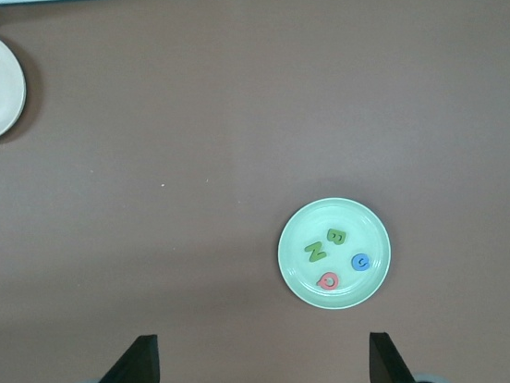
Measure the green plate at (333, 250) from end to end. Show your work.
Actual span: about 20.0 cm
Endpoints: (278, 253), (390, 253)
Span in pixels = 390 - 278 = 112 px
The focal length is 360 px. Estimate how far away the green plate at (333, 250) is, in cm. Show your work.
Distance from the camera = focal length * actual span / span in pixels = 360 * 20.0 / 112 = 64.3 cm
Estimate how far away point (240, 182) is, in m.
0.649
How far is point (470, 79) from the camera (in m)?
0.633
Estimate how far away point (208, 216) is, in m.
0.653
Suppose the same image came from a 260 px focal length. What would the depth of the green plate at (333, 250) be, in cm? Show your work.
Distance from the camera = focal length * actual span / span in pixels = 260 * 20.0 / 112 = 46.4 cm
